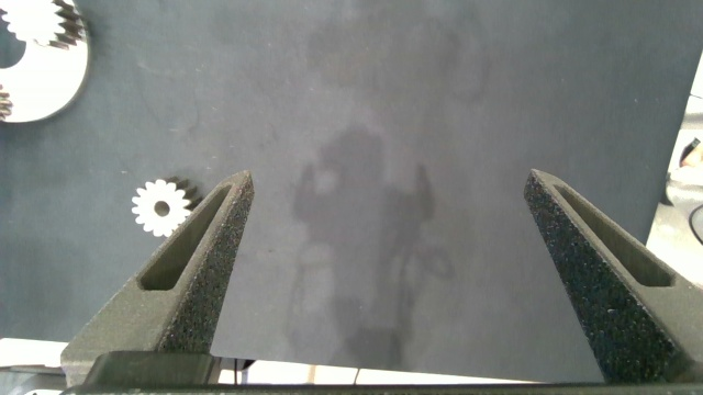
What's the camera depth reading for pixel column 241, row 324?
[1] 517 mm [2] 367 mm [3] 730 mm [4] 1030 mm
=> [2]
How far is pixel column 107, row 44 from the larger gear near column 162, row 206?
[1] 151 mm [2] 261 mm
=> [1]
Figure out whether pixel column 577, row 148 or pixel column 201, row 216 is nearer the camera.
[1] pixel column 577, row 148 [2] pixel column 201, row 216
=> [2]
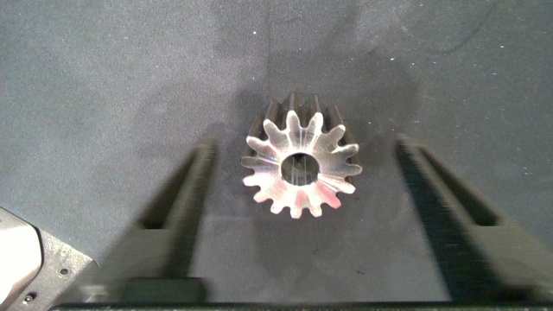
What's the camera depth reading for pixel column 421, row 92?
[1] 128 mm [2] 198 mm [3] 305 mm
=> [1]
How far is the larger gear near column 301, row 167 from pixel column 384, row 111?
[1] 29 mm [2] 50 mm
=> [2]
